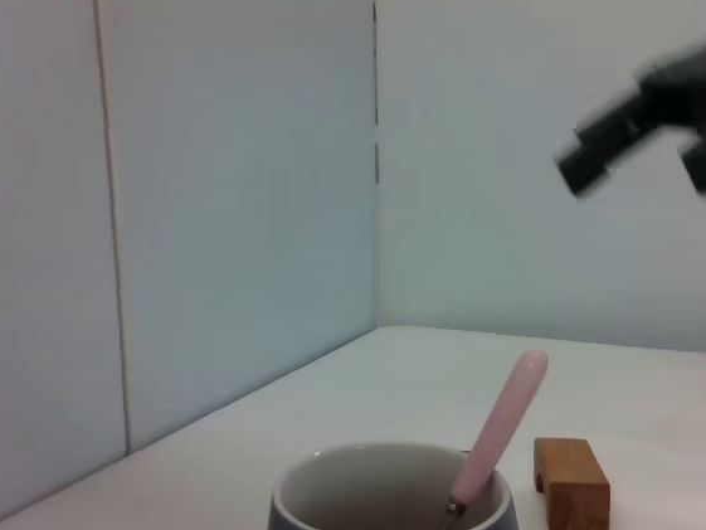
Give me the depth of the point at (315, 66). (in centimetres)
67.3 centimeters

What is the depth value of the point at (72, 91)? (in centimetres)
42.9 centimeters

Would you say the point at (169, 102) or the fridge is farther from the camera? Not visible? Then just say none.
none

